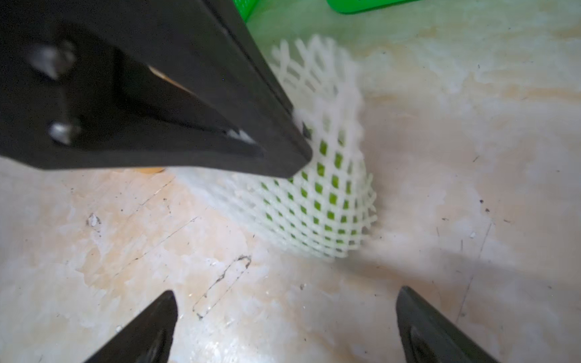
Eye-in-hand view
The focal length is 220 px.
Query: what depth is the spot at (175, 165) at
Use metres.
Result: about 0.072 m
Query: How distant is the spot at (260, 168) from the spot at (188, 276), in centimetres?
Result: about 15.0 cm
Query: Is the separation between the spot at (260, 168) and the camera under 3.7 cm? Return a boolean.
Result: false
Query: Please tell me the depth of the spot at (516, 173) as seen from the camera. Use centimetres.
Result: about 14.1 cm
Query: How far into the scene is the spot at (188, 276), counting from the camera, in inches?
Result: about 7.2 in
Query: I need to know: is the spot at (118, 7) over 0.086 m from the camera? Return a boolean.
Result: false
